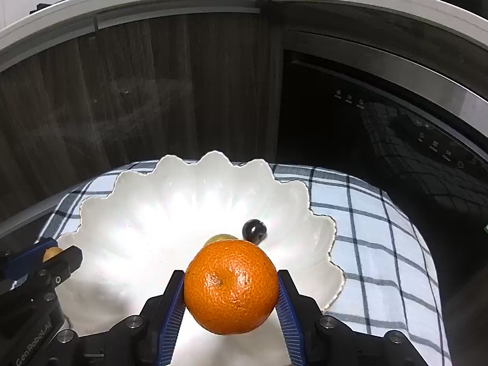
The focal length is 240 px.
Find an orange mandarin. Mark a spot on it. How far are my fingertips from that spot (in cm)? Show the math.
Where the fingertips would meet: pixel (231, 277), depth ~ 12.9 cm
Orange mandarin: pixel (230, 287), depth ~ 9.5 cm
Ahead = object depth - fingertip depth = 9.5 - 12.9 = -3.4 cm
Right of the fingertips ~ -0.1 cm
Down from the fingertips ~ -0.5 cm
Straight-line distance = sqrt(ahead**2 + right**2 + down**2) = sqrt((-3.4)**2 + (-0.1)**2 + (-0.5)**2) = 3.4 cm
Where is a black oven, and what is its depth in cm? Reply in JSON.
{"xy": [402, 129], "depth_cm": 31.9}
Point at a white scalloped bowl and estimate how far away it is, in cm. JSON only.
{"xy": [148, 223], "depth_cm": 30.0}
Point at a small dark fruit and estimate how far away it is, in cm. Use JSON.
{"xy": [254, 231], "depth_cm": 27.1}
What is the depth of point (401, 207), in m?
0.386
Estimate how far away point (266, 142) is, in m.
0.687
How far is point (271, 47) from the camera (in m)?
0.493
